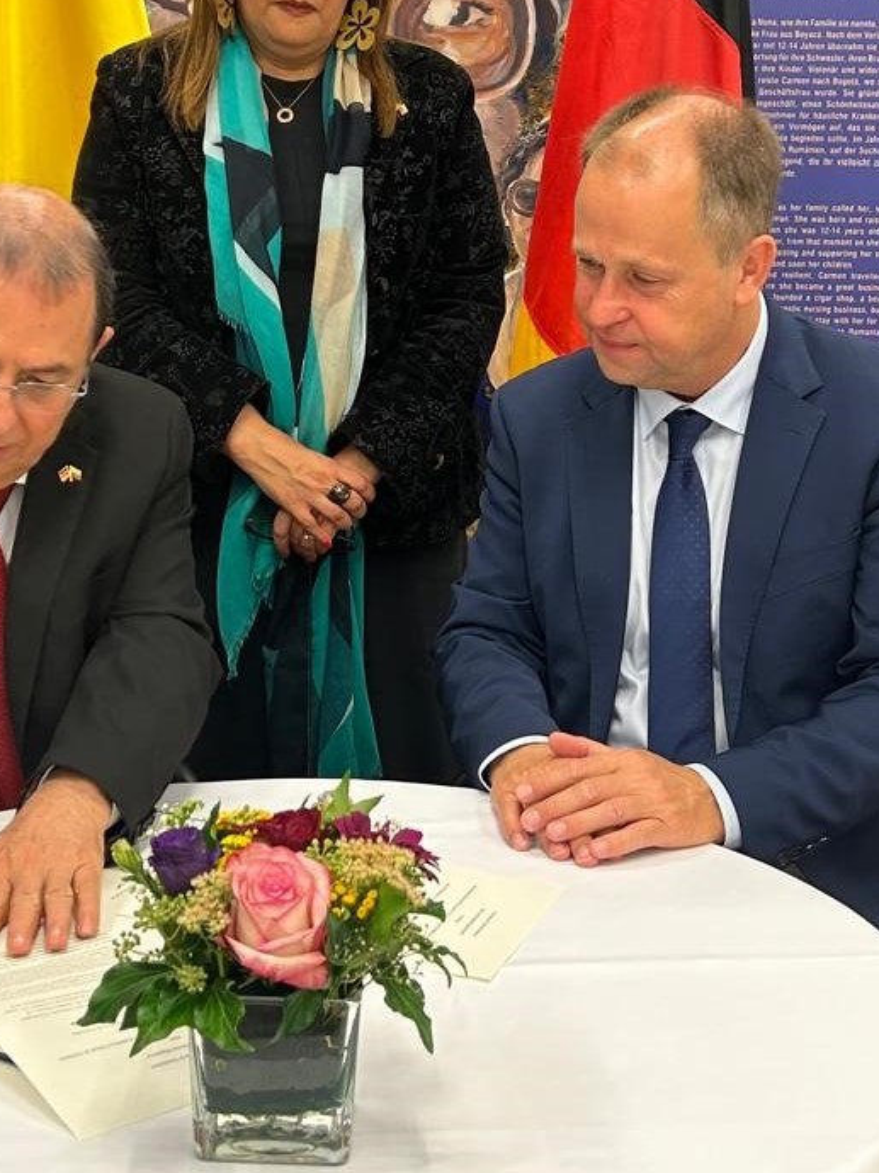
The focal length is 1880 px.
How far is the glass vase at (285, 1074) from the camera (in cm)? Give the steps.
Opposite edges: (191, 1077), (356, 1077)
Physical span ≈ 12.3 cm
Apparent span = 356 − 191 = 165 px
Depth = focal length × physical span / apparent span = 1880 × 12.3 / 165 = 140.1 cm
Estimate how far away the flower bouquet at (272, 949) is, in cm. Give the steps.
Opposite edges: (105, 971), (460, 971)
Physical span ≈ 25.7 cm
Apparent span = 460 − 105 = 355 px
Depth = focal length × physical span / apparent span = 1880 × 25.7 / 355 = 136.1 cm
